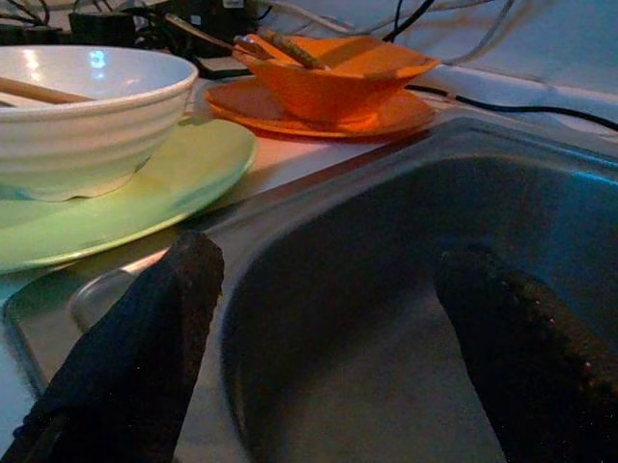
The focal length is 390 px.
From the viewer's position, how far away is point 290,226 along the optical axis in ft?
0.731

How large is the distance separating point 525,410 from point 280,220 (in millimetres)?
169

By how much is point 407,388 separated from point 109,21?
19.93 inches

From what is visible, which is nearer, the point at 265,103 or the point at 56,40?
the point at 265,103

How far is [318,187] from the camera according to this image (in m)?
0.259

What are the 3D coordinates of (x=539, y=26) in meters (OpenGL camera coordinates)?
(0.223, 0.194, -0.370)

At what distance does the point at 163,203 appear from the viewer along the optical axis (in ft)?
0.701

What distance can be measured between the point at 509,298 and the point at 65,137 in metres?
0.179

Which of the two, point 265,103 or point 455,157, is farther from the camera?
point 265,103

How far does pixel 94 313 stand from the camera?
156mm

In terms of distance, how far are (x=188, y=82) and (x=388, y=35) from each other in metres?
0.320

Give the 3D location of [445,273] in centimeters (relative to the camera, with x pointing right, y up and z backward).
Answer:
(3.4, -1.1, -9.6)

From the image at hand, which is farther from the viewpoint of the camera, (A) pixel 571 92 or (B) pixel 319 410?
(A) pixel 571 92

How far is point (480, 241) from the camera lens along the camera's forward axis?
0.355 metres

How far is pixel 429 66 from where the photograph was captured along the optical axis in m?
0.311

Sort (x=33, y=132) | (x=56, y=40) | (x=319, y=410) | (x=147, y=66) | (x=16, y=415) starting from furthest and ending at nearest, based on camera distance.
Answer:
(x=56, y=40) → (x=319, y=410) → (x=147, y=66) → (x=33, y=132) → (x=16, y=415)

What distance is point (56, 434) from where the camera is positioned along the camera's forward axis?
5.1 cm

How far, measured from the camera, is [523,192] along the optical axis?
32.6cm

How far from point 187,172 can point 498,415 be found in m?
0.216

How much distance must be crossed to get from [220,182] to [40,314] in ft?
0.368

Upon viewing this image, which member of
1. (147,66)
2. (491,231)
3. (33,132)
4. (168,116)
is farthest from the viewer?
(491,231)

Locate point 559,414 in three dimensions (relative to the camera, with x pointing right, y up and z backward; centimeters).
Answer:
(4.0, -2.9, -6.1)

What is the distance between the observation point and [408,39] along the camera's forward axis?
46.0 centimetres
